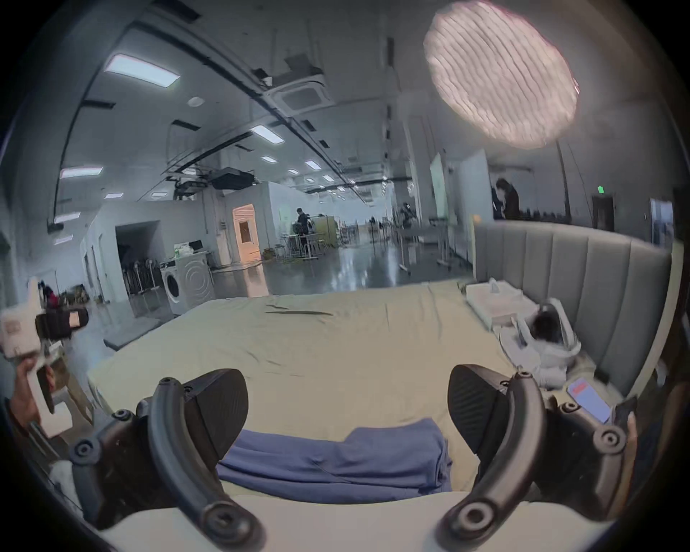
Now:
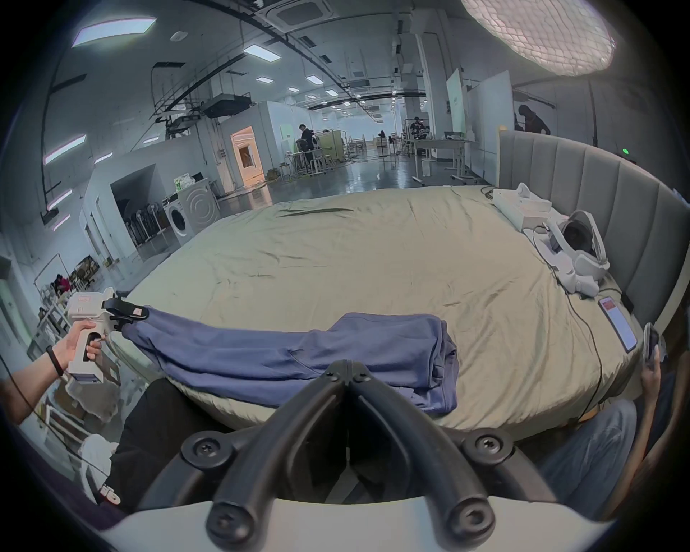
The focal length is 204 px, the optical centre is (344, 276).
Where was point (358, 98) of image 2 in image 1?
[352, 184]
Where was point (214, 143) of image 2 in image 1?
[217, 214]
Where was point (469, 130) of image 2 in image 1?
[451, 213]
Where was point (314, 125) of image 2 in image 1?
[311, 208]
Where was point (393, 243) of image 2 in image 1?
[364, 355]
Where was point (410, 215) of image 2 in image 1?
[385, 322]
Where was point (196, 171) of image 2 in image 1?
[196, 238]
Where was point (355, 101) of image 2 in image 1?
[349, 186]
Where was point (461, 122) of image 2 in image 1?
[444, 206]
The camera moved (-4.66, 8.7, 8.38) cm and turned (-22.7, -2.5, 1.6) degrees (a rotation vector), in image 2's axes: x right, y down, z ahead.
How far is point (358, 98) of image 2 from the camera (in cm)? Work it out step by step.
Same point in image 1: (352, 184)
Lens distortion: too large to triangulate
Estimated depth ~ 497.7 cm
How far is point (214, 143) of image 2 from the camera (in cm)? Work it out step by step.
Same point in image 1: (217, 214)
Lens distortion: too large to triangulate
Estimated depth ~ 535.8 cm
